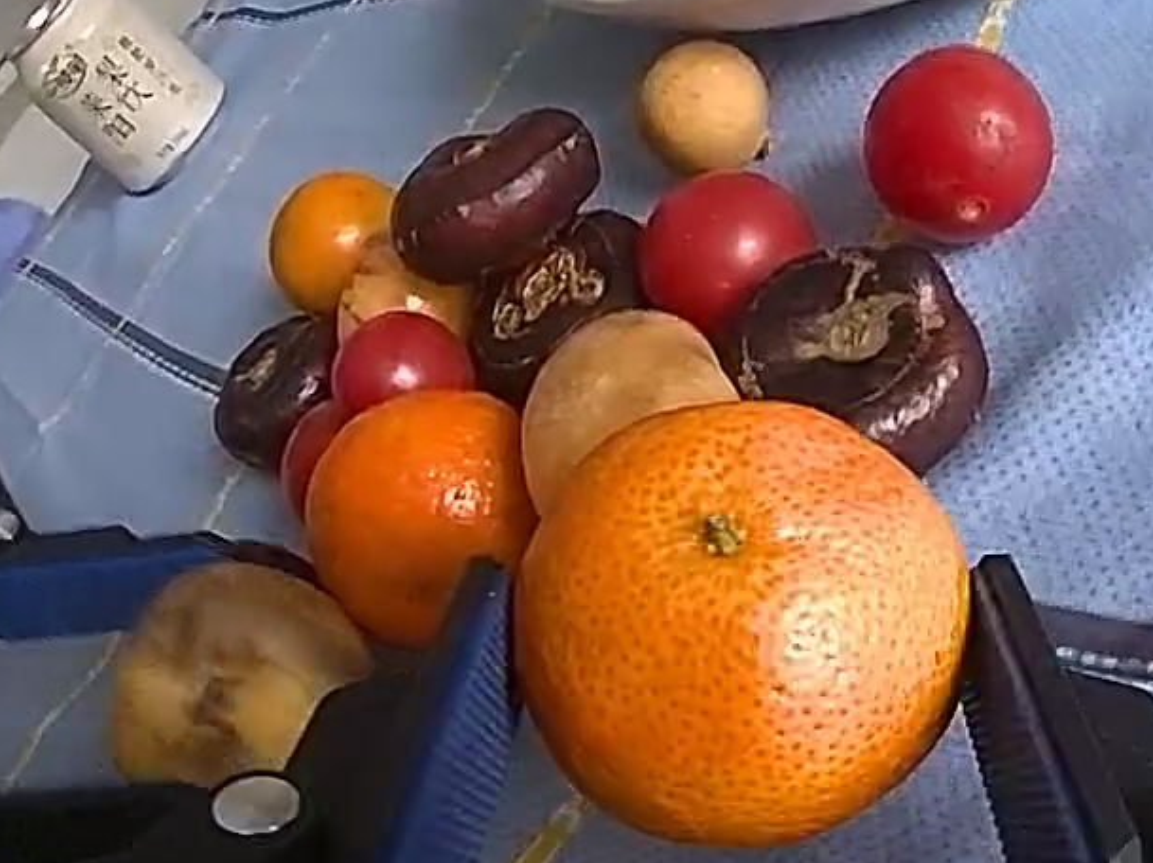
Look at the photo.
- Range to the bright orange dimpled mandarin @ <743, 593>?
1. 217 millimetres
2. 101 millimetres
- 2
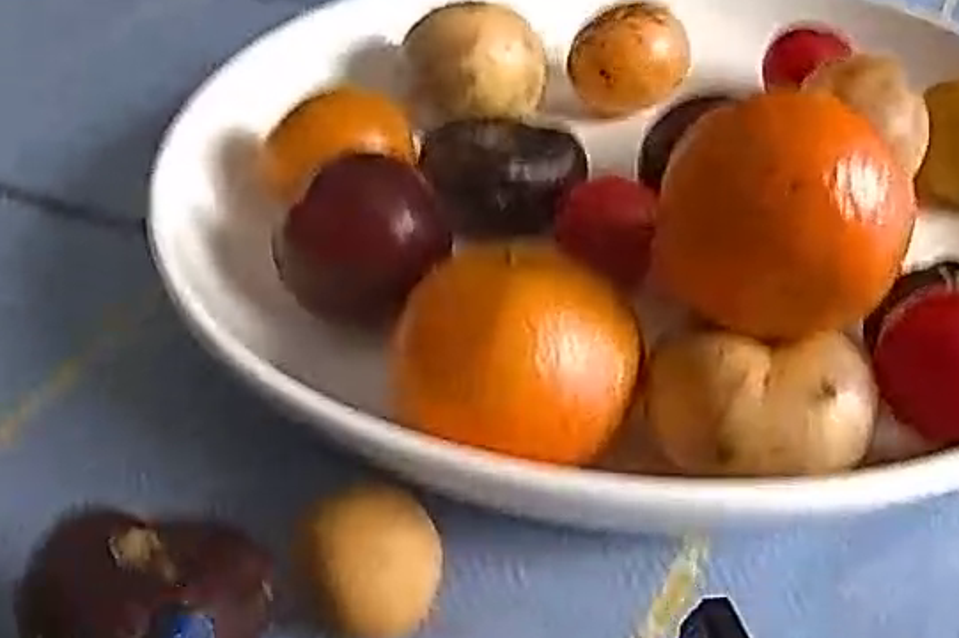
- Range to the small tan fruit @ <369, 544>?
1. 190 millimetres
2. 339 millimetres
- 1
